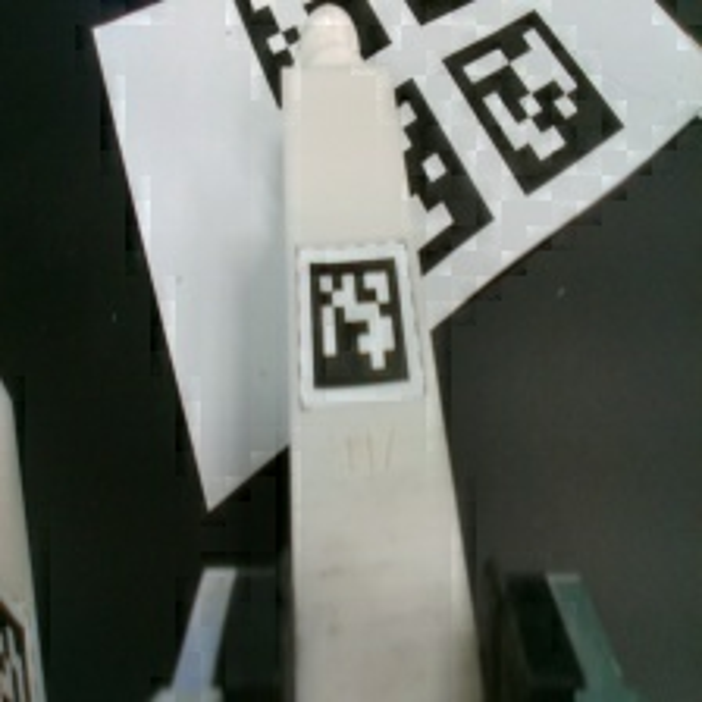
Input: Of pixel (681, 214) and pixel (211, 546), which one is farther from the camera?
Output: pixel (681, 214)
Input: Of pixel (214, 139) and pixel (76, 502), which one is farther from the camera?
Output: pixel (214, 139)
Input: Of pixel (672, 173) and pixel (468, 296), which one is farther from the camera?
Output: pixel (672, 173)
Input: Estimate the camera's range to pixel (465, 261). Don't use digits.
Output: fifteen centimetres
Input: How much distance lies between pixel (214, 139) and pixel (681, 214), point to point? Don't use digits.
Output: sixteen centimetres
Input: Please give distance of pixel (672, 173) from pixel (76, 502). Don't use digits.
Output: nineteen centimetres
